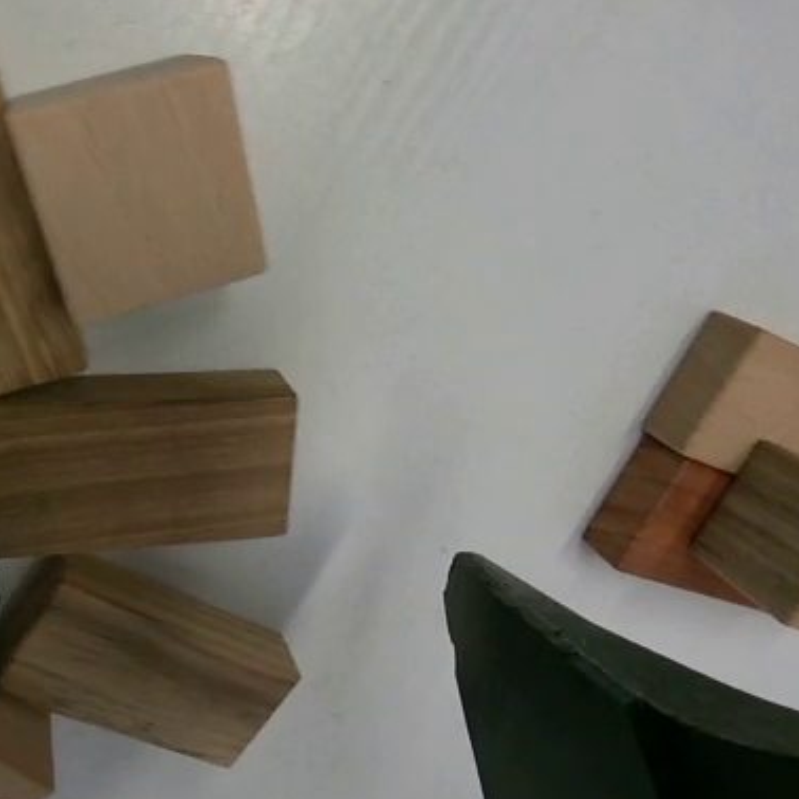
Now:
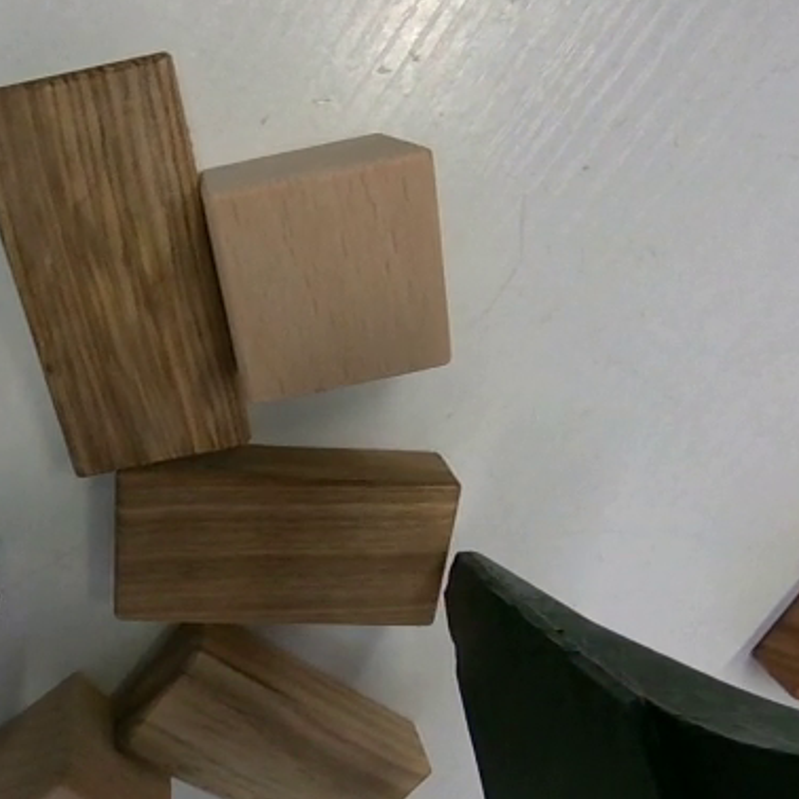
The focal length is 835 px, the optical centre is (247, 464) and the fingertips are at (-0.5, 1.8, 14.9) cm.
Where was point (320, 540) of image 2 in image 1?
[168, 462]
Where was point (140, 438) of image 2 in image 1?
out of view
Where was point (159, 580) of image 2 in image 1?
[12, 515]
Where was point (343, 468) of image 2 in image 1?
[183, 389]
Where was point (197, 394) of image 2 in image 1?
[29, 324]
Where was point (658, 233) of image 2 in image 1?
[459, 143]
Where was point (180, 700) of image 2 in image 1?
[49, 635]
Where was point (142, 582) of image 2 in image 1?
out of view
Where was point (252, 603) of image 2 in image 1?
[108, 530]
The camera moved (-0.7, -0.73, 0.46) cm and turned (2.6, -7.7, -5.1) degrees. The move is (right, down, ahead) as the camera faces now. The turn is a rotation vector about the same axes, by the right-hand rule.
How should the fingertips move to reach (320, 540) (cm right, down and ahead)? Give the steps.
Same point in image 1: (168, 462)
Lens distortion: small
Corrected for the turn = (168, 462) rotated by (-2.6, 7.7, 5.1) degrees = (279, 498)
Disparity in y = 498 - 540 = -42 px
Pixels from centre = 498 - 464 = 34 px
Depth = (focal length * move down - pixels from centre * move ahead) / disparity = (835 * (-0.73) - 34 * 0.46) / (-42) = (-609.55 - 15.64) / (-42) = -625.19 / (-42) = 14.9 cm
Right of the camera = (x - centre x) * depth / focal length = (320 - 247) * 14.9 / 835 = 1.3 cm
Down from the camera = (y - centre y) * depth / focal length = (540 - 464) * 14.9 / 835 = 1.4 cm
Offset = (right, down, depth) - fingertips = (1.3, 1.4, 14.9) - (-0.5, 1.8, 14.9) = (1.8, -0.4, 0.0) cm
Between the fingers? yes
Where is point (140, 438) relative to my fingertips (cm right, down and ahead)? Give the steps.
Same point in image 1: out of view, so can't triangulate
Depth ~ 13.4 cm
Right of the camera = (x - centre x) * depth / focal length = (140 - 247) * 13.4 / 835 = -1.7 cm
Down from the camera = (y - centre y) * depth / focal length = (438 - 464) * 13.4 / 835 = -0.4 cm
Offset = (right, down, depth) - fingertips = (-1.7, -0.4, 13.4) - (-0.5, 1.8, 14.9) = (-1.2, -2.2, -1.5) cm
Between the fingers? no
